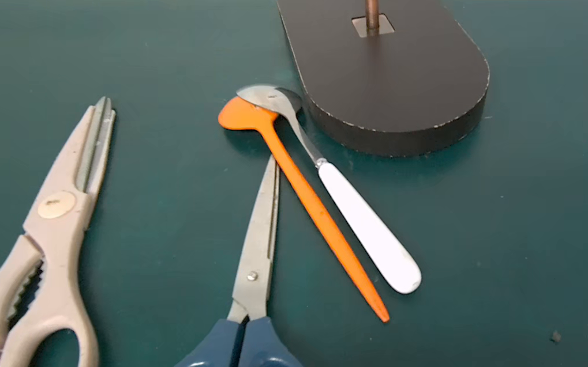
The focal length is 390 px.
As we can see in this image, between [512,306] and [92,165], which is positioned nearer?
[512,306]

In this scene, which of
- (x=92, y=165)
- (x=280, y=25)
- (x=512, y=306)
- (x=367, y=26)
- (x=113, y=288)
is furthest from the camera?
(x=280, y=25)

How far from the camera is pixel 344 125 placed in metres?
0.243

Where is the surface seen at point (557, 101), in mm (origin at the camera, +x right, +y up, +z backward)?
(199, 60, -269)

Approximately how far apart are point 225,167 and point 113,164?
68 millimetres

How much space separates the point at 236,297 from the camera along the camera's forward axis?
0.610ft

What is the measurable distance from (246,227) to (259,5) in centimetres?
25.9

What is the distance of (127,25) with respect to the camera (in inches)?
15.89

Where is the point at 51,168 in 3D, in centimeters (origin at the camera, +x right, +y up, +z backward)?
(-14.1, 0.5, -27.7)

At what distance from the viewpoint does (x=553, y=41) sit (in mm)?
322

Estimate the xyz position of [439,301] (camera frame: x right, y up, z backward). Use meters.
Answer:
(0.071, -0.054, -0.176)

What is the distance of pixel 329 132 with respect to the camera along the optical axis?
25.5 cm

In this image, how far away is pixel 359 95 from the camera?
10.27 inches

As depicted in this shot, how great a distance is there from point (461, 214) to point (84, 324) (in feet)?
0.626

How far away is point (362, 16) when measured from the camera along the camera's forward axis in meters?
0.334

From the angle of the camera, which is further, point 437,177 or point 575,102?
point 575,102

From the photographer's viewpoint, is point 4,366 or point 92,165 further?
point 92,165

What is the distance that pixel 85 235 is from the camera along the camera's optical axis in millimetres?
234

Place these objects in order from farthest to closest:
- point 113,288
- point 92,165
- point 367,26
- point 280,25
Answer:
1. point 280,25
2. point 367,26
3. point 92,165
4. point 113,288

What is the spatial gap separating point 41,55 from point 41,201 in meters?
0.182

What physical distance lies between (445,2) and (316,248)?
0.301m

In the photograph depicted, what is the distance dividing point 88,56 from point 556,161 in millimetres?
364

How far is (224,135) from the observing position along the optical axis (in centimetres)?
28.4
